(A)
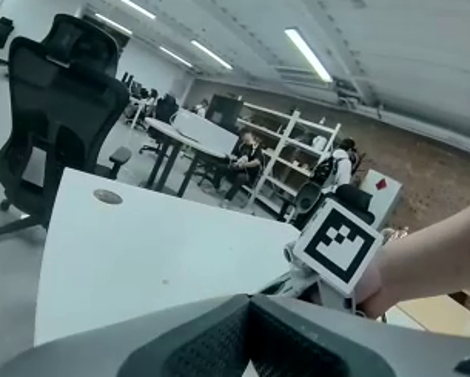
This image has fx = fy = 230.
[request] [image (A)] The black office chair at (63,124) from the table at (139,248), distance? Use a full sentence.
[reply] The table at (139,248) lies at a distance from the black office chair at (63,124) of about 28.6 in.
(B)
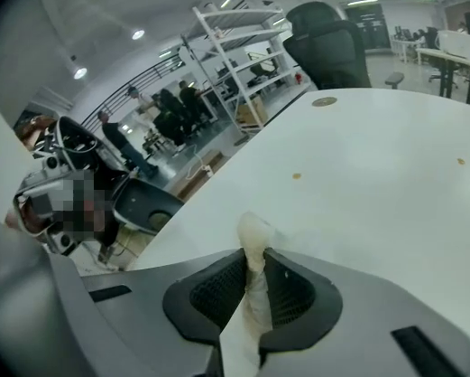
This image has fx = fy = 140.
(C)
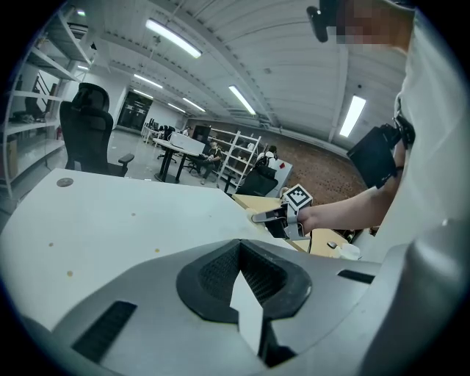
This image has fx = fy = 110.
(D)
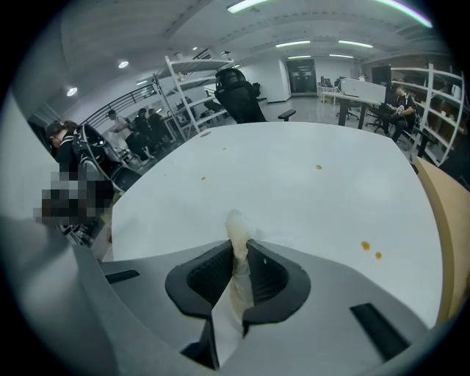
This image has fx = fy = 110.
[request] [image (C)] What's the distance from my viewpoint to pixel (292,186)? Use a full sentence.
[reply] The camera is separated from pixel (292,186) by 133.9 in.
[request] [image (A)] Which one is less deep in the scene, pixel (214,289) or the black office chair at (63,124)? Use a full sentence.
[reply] Depth-wise, of pixel (214,289) and the black office chair at (63,124), the nearer is pixel (214,289).
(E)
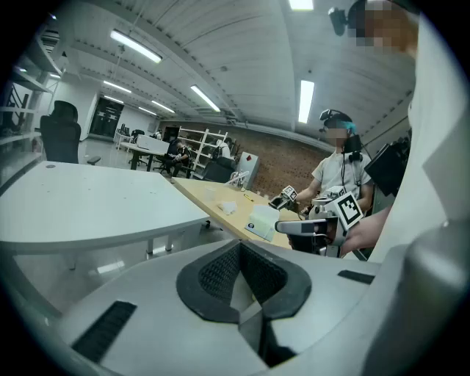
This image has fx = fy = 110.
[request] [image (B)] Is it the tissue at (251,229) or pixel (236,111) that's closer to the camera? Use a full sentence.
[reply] Looking at the tissue at (251,229) and pixel (236,111), the camera sits closer to the tissue at (251,229).
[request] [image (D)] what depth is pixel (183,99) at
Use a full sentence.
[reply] The distance from the camera to pixel (183,99) is 58.2 in.
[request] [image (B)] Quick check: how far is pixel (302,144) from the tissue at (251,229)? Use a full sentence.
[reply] Going straight from pixel (302,144) to the tissue at (251,229) covers 5.9 in.
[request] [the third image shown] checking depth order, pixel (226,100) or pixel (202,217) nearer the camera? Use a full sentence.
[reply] Depth-wise, of pixel (226,100) and pixel (202,217), the nearer is pixel (202,217).
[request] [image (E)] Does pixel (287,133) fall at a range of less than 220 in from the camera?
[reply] yes
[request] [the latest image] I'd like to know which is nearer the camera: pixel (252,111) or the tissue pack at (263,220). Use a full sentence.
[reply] Measured from the camera, the closer of pixel (252,111) and the tissue pack at (263,220) is the tissue pack at (263,220).
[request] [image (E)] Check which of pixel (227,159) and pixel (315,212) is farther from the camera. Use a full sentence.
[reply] Of the two, pixel (227,159) and pixel (315,212), the farther is pixel (227,159).
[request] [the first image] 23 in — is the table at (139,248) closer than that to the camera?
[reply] yes
